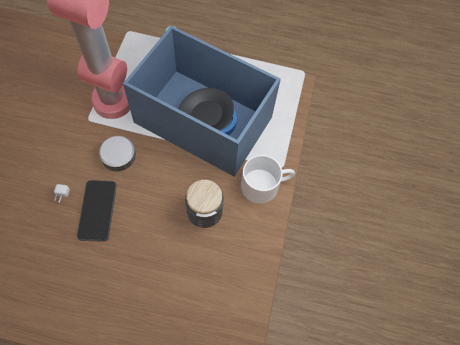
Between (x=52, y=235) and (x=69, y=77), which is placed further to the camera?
(x=69, y=77)

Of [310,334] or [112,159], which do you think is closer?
[112,159]

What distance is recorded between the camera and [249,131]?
1047 millimetres

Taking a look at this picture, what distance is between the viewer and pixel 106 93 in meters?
1.145

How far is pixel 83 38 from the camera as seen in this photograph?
964 mm

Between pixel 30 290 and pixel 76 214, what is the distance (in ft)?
0.631

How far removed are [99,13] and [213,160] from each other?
16.61 inches

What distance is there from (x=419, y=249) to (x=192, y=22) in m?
1.367

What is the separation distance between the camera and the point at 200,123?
102.4 cm

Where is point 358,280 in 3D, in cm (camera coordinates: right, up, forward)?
(45.8, -38.6, 167.6)

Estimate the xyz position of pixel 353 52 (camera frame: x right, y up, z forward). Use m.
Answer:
(0.558, 0.538, 2.112)

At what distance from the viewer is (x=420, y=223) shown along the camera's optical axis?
1.778 m

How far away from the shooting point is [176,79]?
1272 mm

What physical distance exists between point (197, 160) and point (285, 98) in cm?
30.1

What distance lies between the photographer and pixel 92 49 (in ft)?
3.273

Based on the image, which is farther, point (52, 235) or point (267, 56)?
point (267, 56)

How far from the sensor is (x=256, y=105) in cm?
121.2
